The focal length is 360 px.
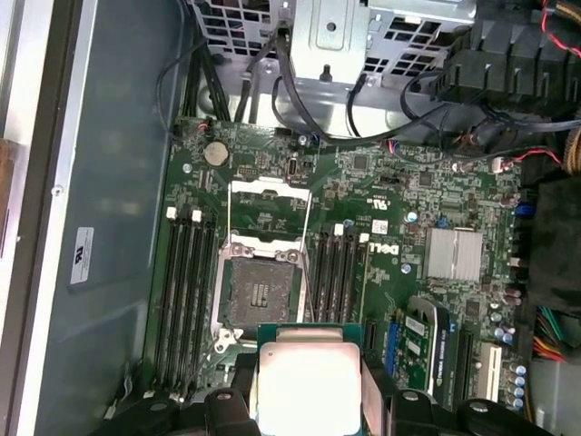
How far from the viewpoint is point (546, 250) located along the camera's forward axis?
268 mm

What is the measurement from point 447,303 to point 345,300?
8.9 cm

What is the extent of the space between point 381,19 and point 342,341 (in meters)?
0.214

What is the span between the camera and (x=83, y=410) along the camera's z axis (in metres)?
0.214

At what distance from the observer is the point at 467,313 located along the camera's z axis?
30.6 centimetres

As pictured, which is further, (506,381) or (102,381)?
(506,381)

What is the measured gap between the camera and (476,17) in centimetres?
23.7

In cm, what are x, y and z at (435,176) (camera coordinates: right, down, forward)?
(12.7, -3.9, 31.2)

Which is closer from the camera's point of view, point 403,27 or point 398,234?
point 403,27

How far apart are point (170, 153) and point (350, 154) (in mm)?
155

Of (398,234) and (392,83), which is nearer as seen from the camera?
(398,234)

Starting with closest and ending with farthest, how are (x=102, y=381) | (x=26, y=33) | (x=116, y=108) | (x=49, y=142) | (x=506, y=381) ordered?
(x=49, y=142) → (x=116, y=108) → (x=102, y=381) → (x=506, y=381) → (x=26, y=33)

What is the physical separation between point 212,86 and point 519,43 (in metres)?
0.236

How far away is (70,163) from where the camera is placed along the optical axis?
0.508 ft

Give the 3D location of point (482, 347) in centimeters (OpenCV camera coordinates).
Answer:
(16.4, 10.6, 30.1)

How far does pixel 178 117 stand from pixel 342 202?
158 mm

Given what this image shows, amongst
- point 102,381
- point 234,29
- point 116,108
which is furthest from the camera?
point 234,29

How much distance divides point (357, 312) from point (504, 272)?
133 millimetres

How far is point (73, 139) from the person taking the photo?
6.11 inches

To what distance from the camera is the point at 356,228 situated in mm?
292

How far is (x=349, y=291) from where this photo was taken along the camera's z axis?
0.299m

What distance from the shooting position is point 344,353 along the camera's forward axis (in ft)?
0.488

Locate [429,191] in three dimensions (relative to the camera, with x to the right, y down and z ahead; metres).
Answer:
(0.122, -0.026, 0.311)
